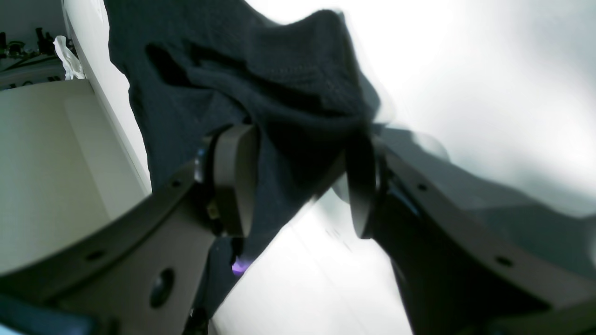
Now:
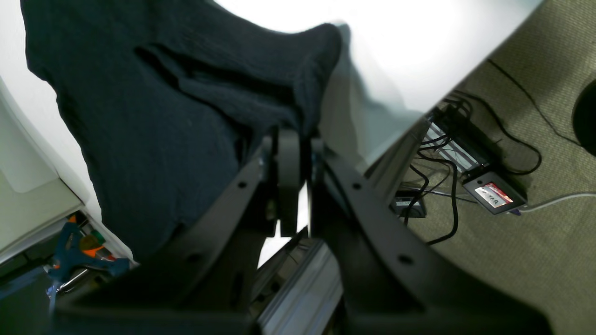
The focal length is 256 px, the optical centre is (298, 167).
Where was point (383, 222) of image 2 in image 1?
on the gripper
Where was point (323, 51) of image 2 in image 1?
moved
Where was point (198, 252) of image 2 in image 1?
on the gripper
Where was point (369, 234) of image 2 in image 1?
on the gripper
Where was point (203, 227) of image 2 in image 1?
on the gripper
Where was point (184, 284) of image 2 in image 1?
on the gripper
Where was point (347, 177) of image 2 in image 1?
on the gripper
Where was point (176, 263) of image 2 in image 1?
on the gripper
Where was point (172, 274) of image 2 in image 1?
on the gripper
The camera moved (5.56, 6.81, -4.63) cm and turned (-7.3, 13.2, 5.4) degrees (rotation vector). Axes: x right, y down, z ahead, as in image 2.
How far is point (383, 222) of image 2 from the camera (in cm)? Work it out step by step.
Match in image 1: it moves with the camera, so can't triangulate
Estimated depth: about 6.8 cm
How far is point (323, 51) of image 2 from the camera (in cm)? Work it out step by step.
Match in image 1: it moved, so can't triangulate
Estimated depth: about 11.6 cm
